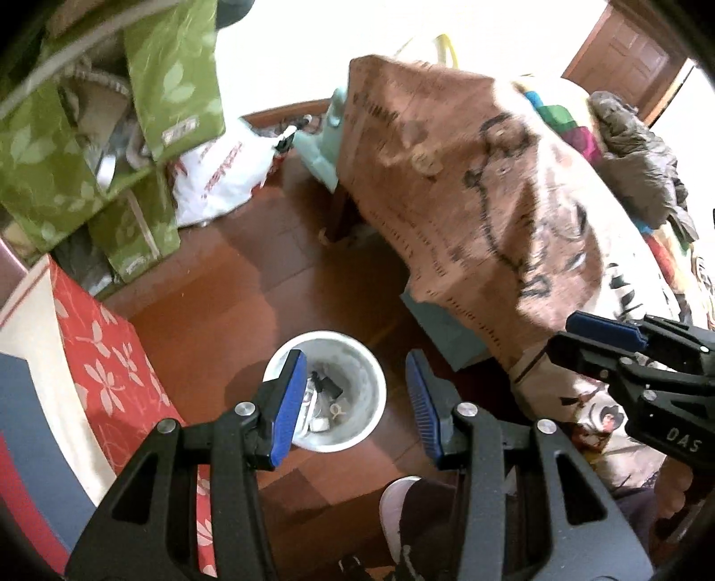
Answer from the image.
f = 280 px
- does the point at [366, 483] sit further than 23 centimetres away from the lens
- Yes.
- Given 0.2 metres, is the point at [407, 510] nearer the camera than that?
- No.
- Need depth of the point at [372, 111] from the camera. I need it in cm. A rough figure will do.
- 34 centimetres.
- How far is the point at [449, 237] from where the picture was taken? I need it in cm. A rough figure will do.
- 31 centimetres.
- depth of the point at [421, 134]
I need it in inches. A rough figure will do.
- 13 inches.
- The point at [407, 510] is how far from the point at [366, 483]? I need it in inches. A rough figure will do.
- 5 inches.
